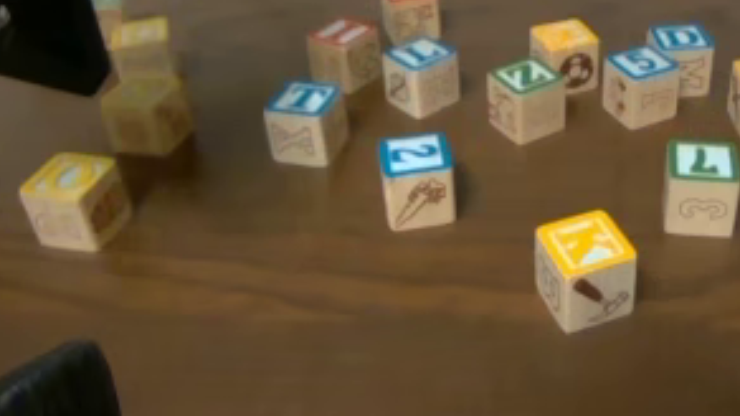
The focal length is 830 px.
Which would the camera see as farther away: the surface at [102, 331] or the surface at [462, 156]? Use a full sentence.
Between the surface at [102, 331] and the surface at [462, 156], the more distant from the lens is the surface at [462, 156].

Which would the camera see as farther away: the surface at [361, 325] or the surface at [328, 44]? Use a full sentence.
Between the surface at [361, 325] and the surface at [328, 44], the more distant from the lens is the surface at [328, 44].

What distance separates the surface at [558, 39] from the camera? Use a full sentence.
The surface at [558, 39] lies at roughly 17.0 in from the camera.

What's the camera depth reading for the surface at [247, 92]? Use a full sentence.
The distance from the camera to the surface at [247, 92] is 19.0 in.

